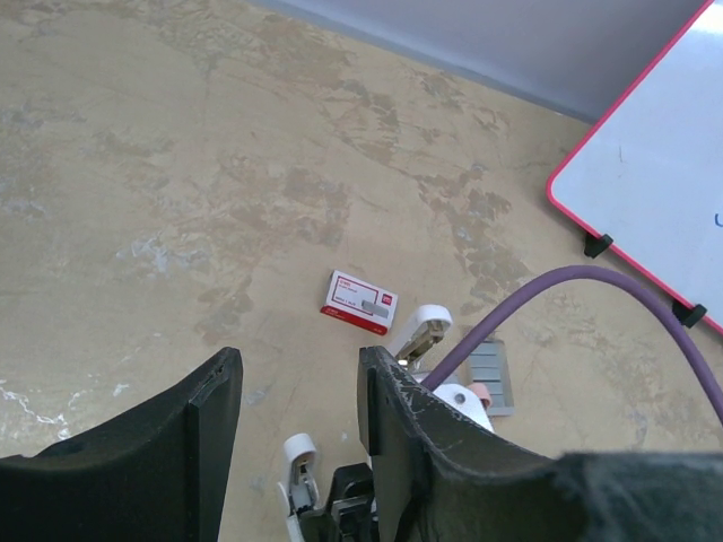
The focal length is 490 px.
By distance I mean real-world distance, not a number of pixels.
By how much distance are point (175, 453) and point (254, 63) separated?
1.767 ft

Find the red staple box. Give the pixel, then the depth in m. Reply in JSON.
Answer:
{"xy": [362, 302], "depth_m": 0.464}

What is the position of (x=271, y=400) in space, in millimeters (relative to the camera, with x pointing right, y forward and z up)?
(-78, 414, -112)

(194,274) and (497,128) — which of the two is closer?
(194,274)

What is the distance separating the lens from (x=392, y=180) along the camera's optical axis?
21.70 inches

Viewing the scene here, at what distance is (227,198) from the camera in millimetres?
467

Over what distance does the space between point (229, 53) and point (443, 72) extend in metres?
0.281

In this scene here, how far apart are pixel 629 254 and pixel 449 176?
0.240m

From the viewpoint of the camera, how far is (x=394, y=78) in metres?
0.612

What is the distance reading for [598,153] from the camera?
22.45 inches

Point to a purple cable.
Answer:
(580,273)

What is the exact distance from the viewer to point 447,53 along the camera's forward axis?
65.6 centimetres

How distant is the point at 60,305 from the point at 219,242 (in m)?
0.143

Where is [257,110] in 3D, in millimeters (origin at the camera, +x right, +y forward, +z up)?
(-113, 517, 173)

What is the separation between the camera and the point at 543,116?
69.5 cm

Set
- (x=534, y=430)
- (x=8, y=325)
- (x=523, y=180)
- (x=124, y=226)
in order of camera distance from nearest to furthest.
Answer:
(x=8, y=325) < (x=124, y=226) < (x=534, y=430) < (x=523, y=180)

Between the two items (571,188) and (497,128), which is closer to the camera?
(571,188)

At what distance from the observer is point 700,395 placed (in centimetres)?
61.0

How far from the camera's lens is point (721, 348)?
655 mm
